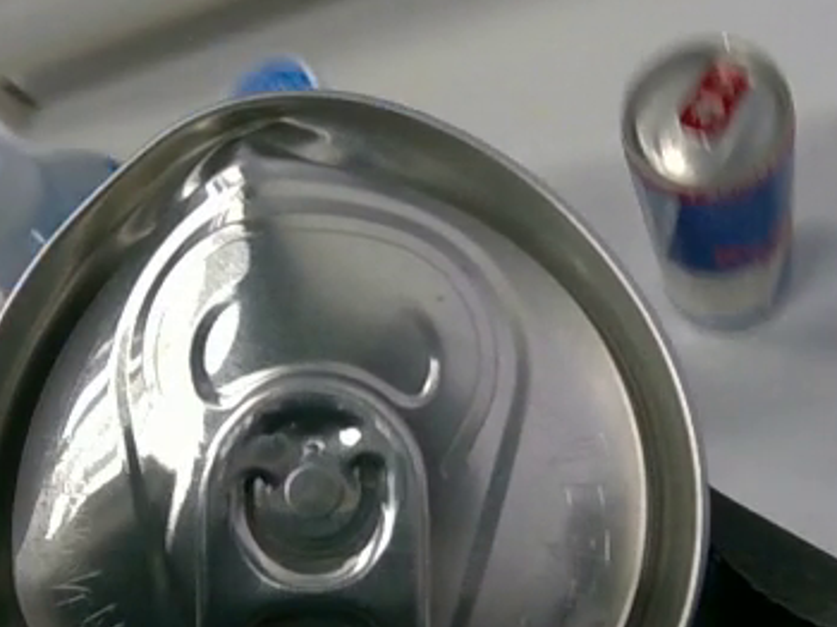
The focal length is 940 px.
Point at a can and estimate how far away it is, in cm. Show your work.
Pixel: (709, 123)
Opposite edges: (634, 180), (790, 180)
Span in pixels = 790 - 634 = 156 px
Actual span ≈ 4.8 cm
Distance from the camera = focal length * actual span / span in pixels = 940 * 4.8 / 156 = 28.9 cm
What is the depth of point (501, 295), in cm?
7.9
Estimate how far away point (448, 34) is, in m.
0.503
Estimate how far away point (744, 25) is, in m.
0.446
